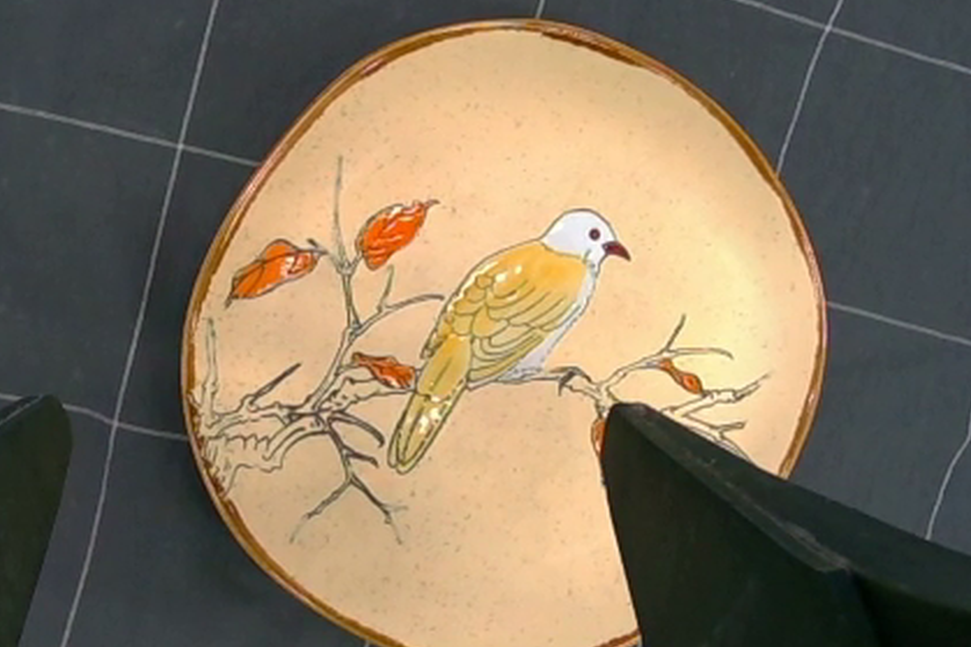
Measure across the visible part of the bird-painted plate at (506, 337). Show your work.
Actual size ≈ 19.4 cm
Edge pixels: (283, 585), (712, 105)
Size in pixels = √((712 − 283)² + (585 − 105)²) = 644 px
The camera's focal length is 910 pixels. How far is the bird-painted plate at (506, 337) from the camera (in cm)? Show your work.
Distance = focal length × actual size / size in pixels = 910 × 19.4 / 644 = 27.4 cm
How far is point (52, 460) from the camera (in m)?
0.144
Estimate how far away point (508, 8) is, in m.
0.286
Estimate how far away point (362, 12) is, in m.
0.281
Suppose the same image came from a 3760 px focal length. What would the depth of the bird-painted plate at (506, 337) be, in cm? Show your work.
Distance = focal length × actual size / size in pixels = 3760 × 19.4 / 644 = 113.3 cm
